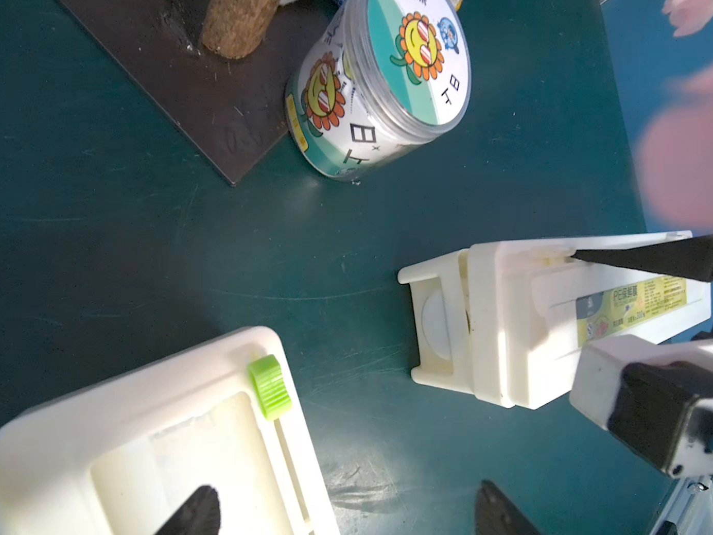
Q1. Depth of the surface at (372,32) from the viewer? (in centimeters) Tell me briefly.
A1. Looking through the camera, the surface at (372,32) is about 16.3 cm away.

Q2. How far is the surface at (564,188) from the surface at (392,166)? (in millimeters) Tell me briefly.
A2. The distance of the surface at (564,188) from the surface at (392,166) is about 257 mm.

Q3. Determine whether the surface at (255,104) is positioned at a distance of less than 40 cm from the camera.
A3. Yes

